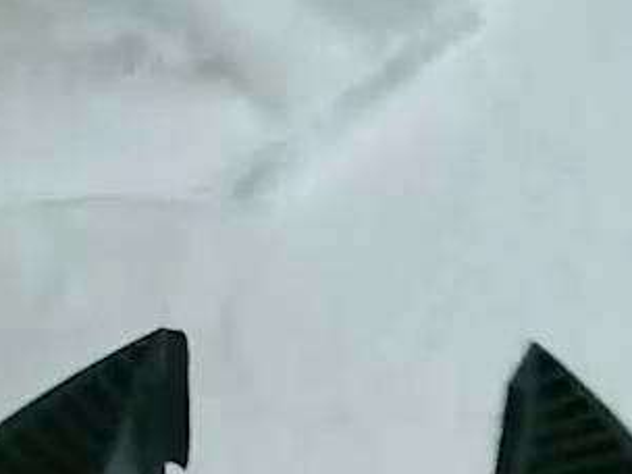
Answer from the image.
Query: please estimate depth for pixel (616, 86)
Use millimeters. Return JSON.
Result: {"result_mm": 233}
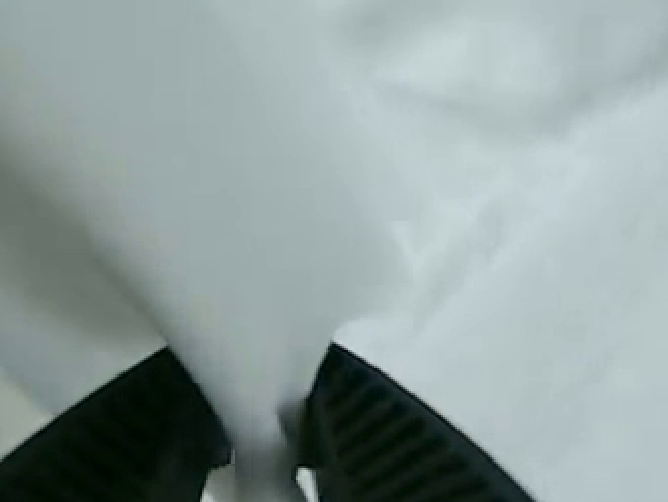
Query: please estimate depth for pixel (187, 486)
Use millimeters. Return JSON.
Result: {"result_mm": 111}
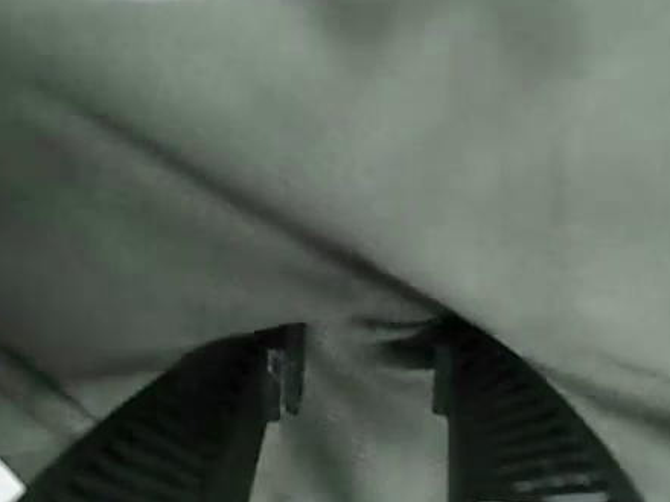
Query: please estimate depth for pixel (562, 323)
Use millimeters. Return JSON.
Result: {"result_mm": 120}
